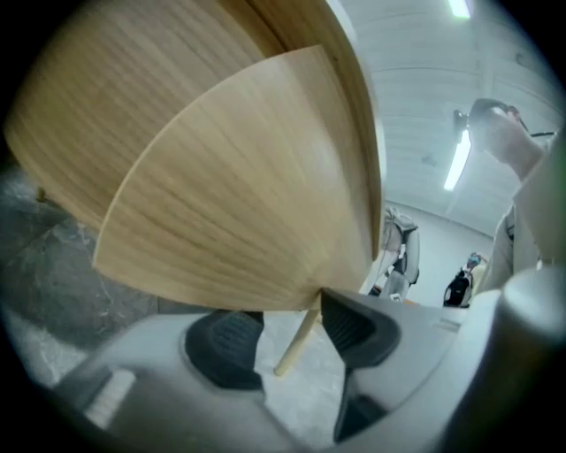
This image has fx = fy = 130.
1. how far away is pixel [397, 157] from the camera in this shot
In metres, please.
About 2.023 metres.
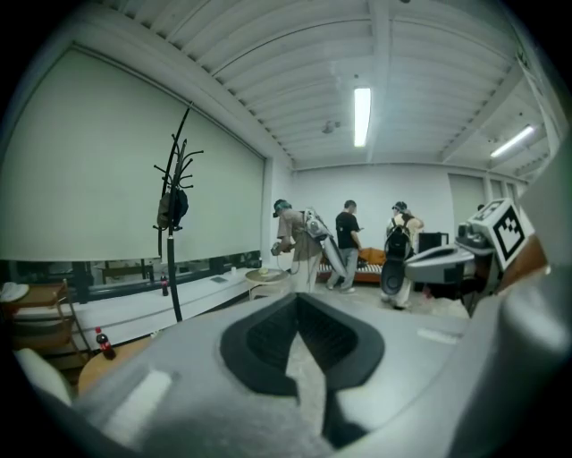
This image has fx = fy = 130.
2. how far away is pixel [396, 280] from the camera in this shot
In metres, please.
About 1.340 metres.
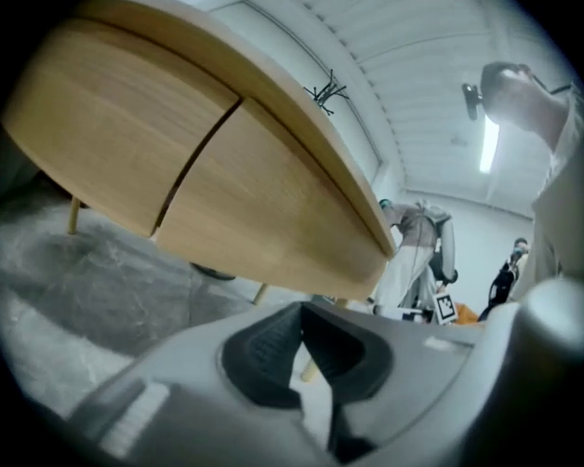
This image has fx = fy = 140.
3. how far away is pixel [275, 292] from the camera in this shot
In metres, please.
About 0.873 metres.
